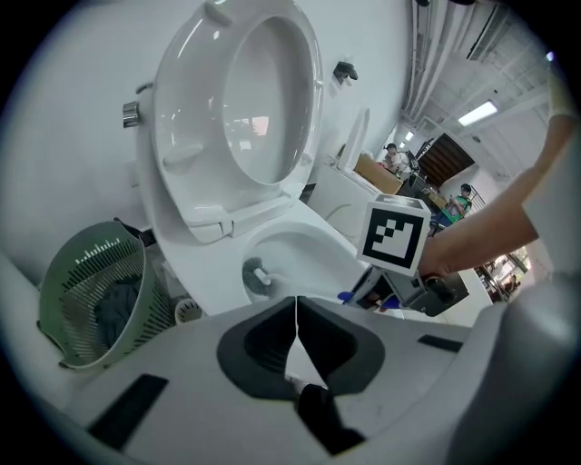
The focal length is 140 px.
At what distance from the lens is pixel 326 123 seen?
918 mm

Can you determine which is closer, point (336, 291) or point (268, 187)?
point (268, 187)

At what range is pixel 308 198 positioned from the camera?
1394mm

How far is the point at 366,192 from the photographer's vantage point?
94.6 cm

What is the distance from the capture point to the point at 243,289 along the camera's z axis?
19.1cm

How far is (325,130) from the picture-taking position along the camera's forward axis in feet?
3.219

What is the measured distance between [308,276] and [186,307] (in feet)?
1.440

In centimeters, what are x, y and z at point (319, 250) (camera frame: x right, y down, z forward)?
(7.7, 5.9, 41.2)

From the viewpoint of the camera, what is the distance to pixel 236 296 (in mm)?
177

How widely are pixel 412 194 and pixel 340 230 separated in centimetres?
345.1

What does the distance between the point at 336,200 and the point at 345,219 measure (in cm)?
18.5

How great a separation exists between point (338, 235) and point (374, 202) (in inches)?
10.63

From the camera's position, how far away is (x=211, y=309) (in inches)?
5.92

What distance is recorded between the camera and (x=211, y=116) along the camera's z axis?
11.6 centimetres

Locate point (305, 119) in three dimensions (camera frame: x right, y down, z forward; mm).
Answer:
(26, -252, 258)

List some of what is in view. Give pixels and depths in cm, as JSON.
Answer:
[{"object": "bowl", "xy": [304, 247], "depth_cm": 43.1}]

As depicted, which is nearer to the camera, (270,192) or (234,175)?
(234,175)
